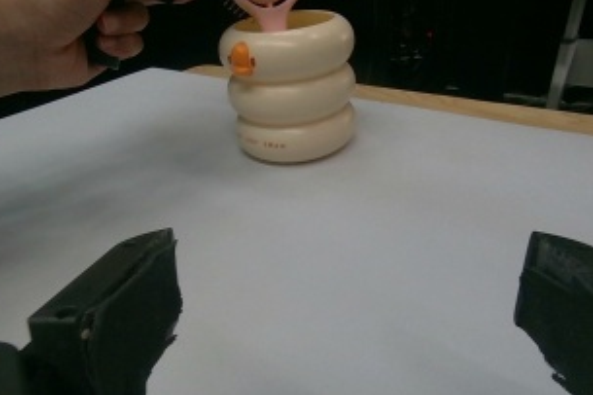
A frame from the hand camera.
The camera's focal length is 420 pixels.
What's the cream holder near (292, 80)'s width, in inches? I'd say 3.7 in.
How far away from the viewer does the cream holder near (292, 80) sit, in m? It's about 0.299 m away.
